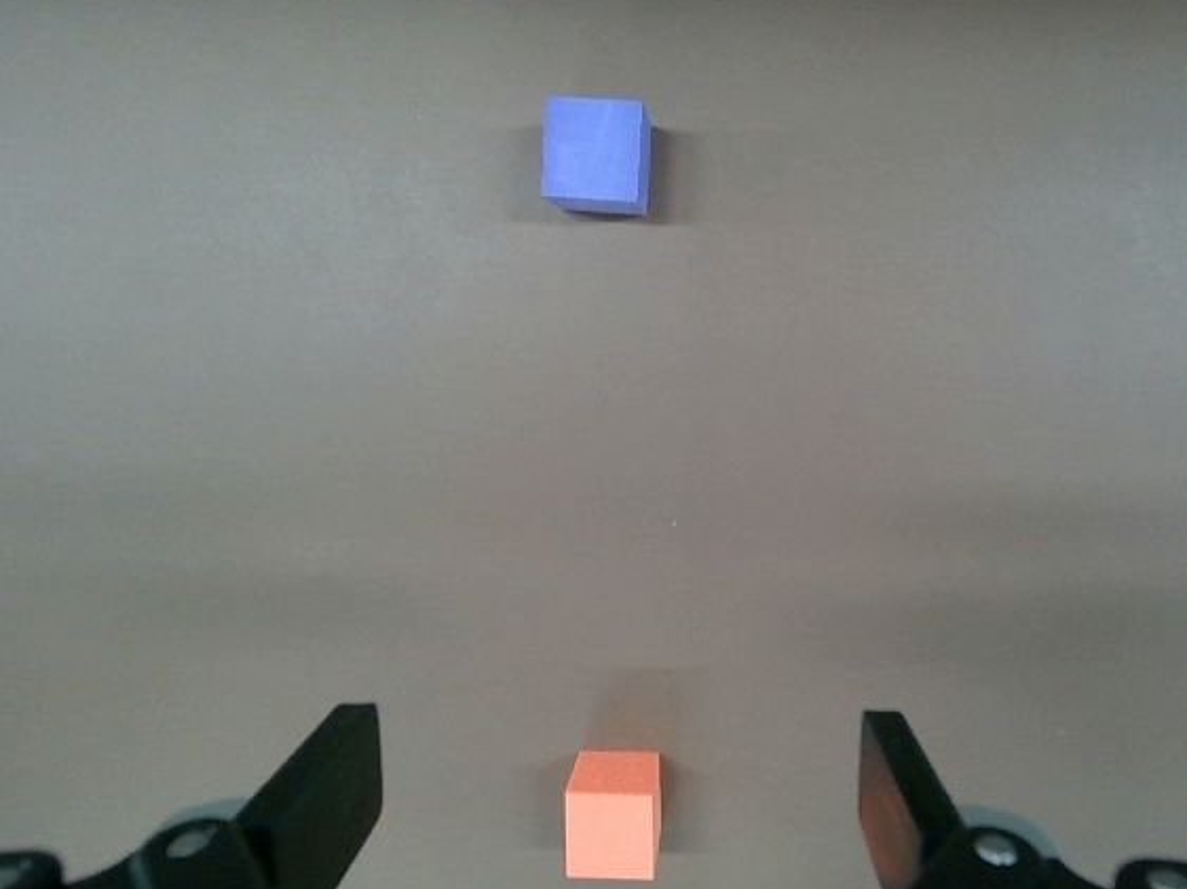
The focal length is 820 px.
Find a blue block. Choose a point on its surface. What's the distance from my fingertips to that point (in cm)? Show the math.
Where the fingertips would meet: at (627, 725), depth ≈ 16.4 cm
Blue block: at (598, 138), depth ≈ 49.5 cm
Forward = object depth - fingertip depth = 49.5 - 16.4 = 33.1 cm
Right of the fingertips ≈ -3.9 cm
Down from the fingertips ≈ -23.5 cm
Straight-line distance = sqrt(forward^2 + right^2 + down^2) = sqrt(33.1^2 + (-3.9)^2 + (-23.5)^2) = 40.8 cm
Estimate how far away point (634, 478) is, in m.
0.581
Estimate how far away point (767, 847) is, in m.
0.613
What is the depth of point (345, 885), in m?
0.633
